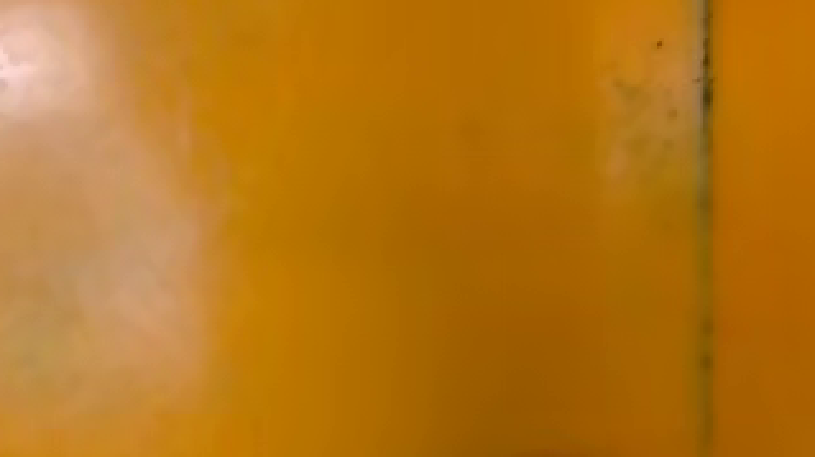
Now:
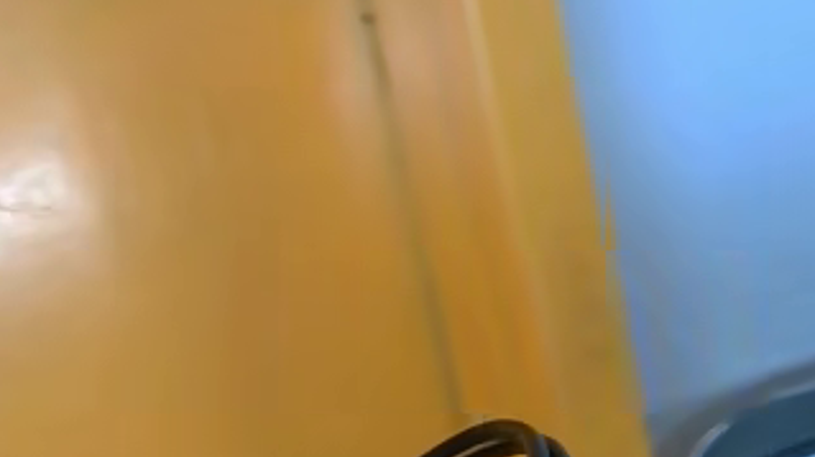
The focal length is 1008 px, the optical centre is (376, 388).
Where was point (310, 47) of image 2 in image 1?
[640, 386]
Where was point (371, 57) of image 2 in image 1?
[702, 406]
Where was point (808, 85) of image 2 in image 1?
out of view
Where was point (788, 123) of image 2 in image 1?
out of view
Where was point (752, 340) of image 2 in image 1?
out of view
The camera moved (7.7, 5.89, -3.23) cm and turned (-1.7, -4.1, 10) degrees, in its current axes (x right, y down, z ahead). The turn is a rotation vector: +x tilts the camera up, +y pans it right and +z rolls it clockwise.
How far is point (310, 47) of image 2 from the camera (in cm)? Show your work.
In image 1: (640, 386)
Lens distortion: small
Without the rotation = (640, 386) rotated by (1.7, 4.1, -10) degrees = (712, 303)
Disparity in x = 712 - 310 = 402 px
Pixels from centre = 712 - 376 = 336 px
Depth = (focal length * move right - pixels from centre * move ahead) / disparity = (1008 * 7.7 - 336 * (-3.23)) / 402 = (7761.6 - (-1085.28)) / 402 = 8846.88 / 402 = 22.0 cm
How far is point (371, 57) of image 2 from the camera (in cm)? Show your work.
In image 1: (702, 406)
Lens distortion: small
Without the rotation = (702, 406) rotated by (1.7, 4.1, -10) degrees = (779, 311)
Disparity in x = 779 - 371 = 408 px
Pixels from centre = 779 - 376 = 403 px
Depth = (focal length * move right - pixels from centre * move ahead) / disparity = (1008 * 7.7 - 403 * (-3.23)) / 408 = (7761.6 - (-1301.69)) / 408 = 9063.29 / 408 = 22.2 cm
